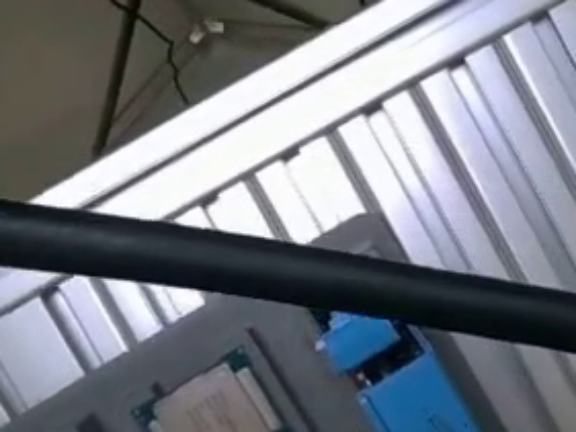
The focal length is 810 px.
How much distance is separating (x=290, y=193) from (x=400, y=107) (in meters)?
0.060

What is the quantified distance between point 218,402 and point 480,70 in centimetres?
17.7

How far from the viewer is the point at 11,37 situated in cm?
123.4

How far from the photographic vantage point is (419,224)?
344 mm

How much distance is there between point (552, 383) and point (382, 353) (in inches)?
7.29

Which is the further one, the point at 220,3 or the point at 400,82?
the point at 220,3

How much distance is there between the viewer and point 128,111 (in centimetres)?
115.5

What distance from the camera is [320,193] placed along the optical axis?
34.8 centimetres

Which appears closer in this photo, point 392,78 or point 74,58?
point 392,78

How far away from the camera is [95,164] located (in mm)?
353

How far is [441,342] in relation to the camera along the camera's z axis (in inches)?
13.38

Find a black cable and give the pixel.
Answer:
[296,271]

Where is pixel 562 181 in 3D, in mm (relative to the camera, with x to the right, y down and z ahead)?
(118, -15, 341)

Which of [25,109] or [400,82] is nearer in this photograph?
[400,82]

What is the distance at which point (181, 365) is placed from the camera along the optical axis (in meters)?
0.339

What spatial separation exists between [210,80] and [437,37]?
825mm

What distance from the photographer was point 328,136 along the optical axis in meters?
0.349

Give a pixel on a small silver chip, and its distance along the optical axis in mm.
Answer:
(218, 424), 325 mm

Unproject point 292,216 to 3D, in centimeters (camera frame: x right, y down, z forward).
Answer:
(0.2, 0.1, 34.8)
